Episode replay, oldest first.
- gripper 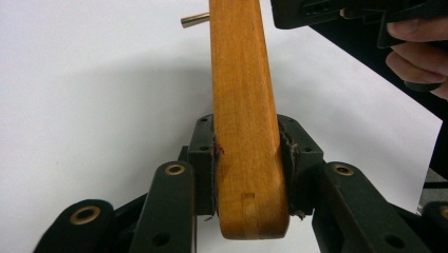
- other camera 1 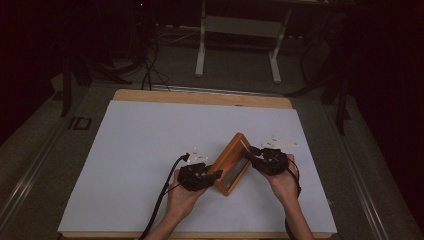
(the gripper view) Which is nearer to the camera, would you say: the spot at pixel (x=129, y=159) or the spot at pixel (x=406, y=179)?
I'd say the spot at pixel (x=129, y=159).
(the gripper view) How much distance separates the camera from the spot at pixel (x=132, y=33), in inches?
I'd say 10.2 in.
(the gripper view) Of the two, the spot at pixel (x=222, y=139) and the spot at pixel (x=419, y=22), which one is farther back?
I think the spot at pixel (x=419, y=22).
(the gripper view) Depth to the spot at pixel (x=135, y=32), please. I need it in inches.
It's roughly 10.3 in from the lens.
